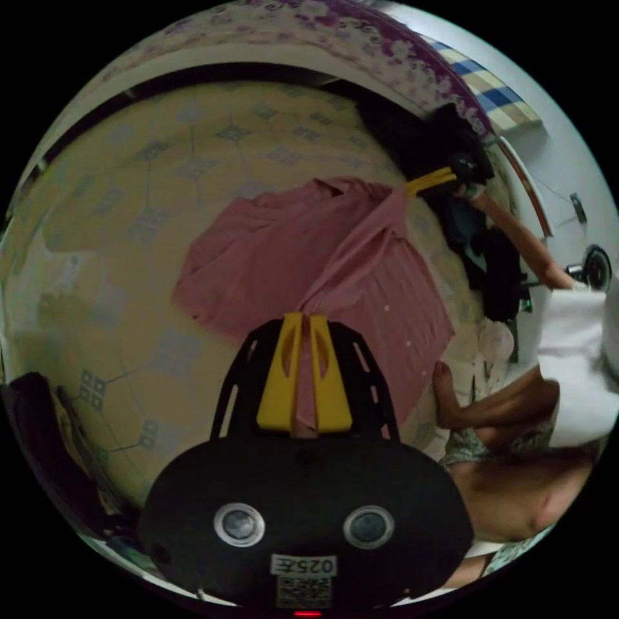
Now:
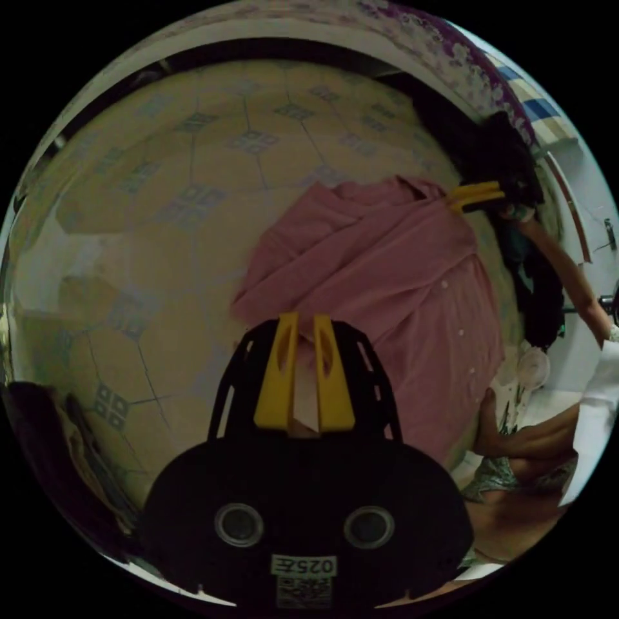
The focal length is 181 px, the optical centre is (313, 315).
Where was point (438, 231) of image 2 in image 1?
[355, 221]
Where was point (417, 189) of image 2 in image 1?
[334, 187]
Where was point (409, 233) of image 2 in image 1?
[320, 226]
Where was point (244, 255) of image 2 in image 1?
[183, 259]
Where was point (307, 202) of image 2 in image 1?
[229, 213]
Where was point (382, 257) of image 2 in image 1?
[290, 249]
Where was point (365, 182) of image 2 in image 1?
[284, 188]
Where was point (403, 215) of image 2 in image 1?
[316, 211]
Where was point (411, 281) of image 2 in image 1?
[320, 265]
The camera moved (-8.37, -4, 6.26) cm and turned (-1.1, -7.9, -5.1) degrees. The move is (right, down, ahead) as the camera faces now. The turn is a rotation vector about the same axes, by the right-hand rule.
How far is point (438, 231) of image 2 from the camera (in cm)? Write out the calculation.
Same point in image 1: (355, 221)
Lens distortion: too large to triangulate
Depth by eye: about 28.2 cm
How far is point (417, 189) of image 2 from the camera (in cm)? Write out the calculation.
Same point in image 1: (334, 187)
Lens distortion: too large to triangulate
Depth by eye: about 27.1 cm
